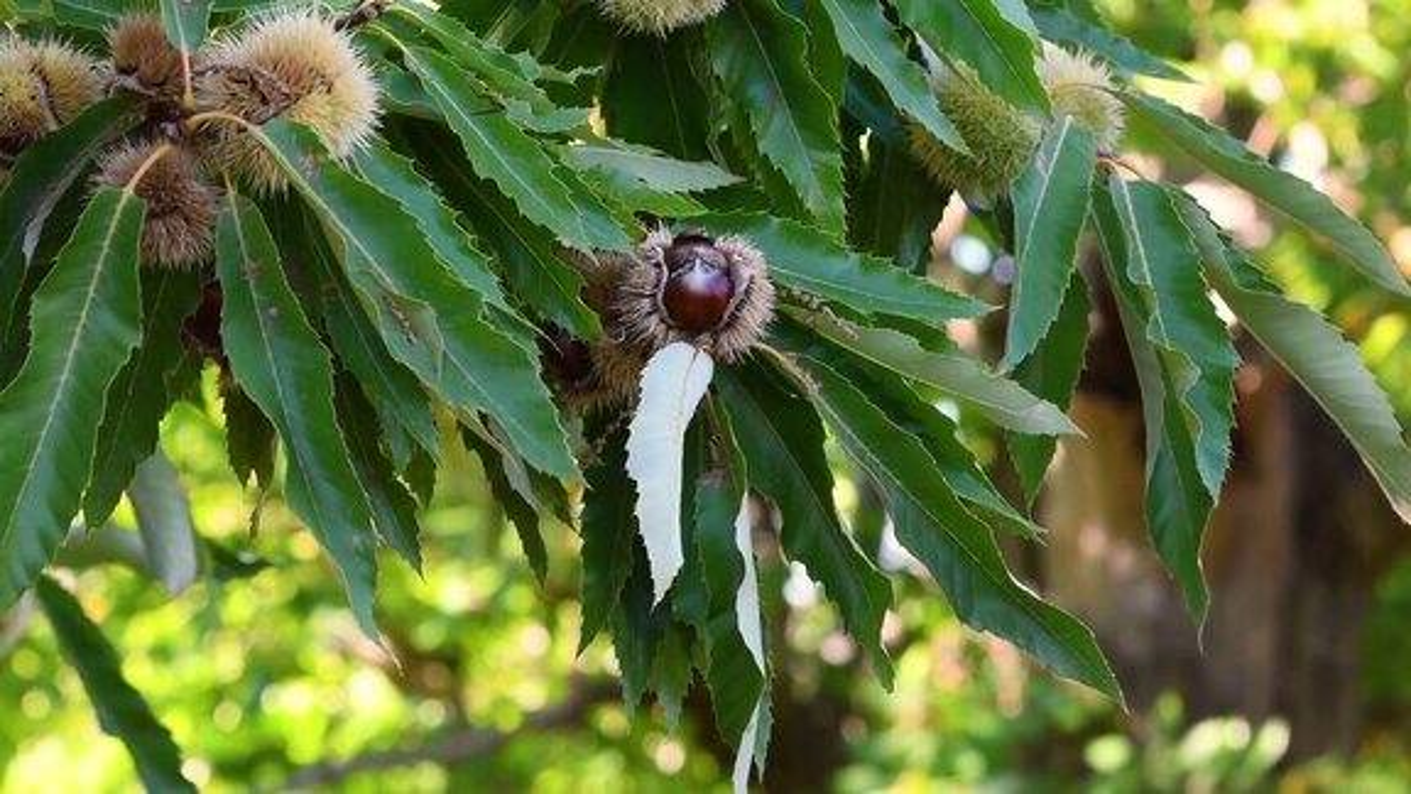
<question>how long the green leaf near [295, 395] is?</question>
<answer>roughly 13.1cm</answer>
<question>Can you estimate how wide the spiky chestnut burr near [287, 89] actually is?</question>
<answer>roughly 4.7cm</answer>
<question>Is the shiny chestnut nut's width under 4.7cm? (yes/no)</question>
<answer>yes</answer>
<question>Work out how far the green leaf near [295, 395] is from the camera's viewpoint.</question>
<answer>roughly 100.4cm</answer>
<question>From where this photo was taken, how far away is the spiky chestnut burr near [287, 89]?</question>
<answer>roughly 101.4cm</answer>
